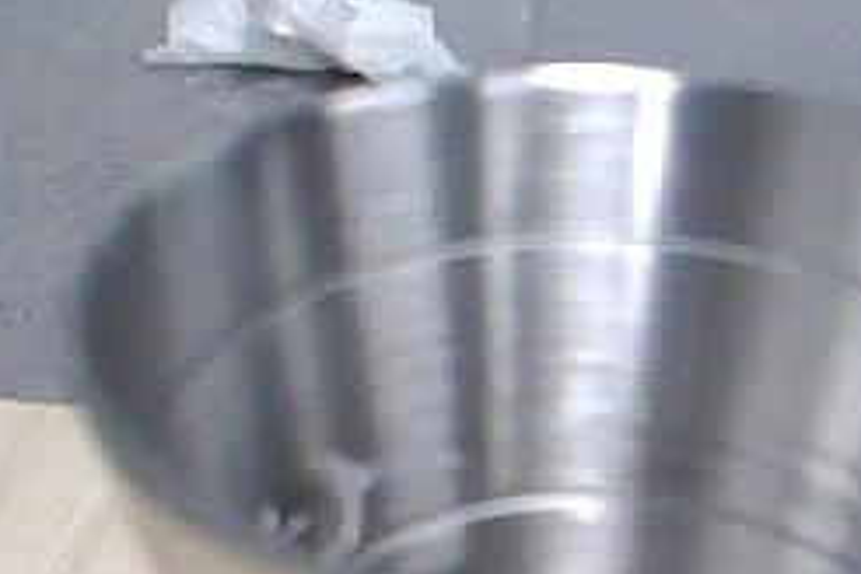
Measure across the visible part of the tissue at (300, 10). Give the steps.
Real size ≈ 7.8 cm
Opposite edges: (173, 2), (431, 19)
Size in the image = √((431 - 173)² + (19 - 2)²) = 259 px
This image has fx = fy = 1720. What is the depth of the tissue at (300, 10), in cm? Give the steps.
Depth = focal length · real size / size in the image = 1720 · 7.8 / 259 = 51.8 cm
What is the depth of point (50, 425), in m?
0.309
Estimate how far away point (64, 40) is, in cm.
52.9
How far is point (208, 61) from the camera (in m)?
0.513
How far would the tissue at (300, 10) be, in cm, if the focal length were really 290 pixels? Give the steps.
Depth = focal length · real size / size in the image = 290 · 7.8 / 259 = 8.7 cm
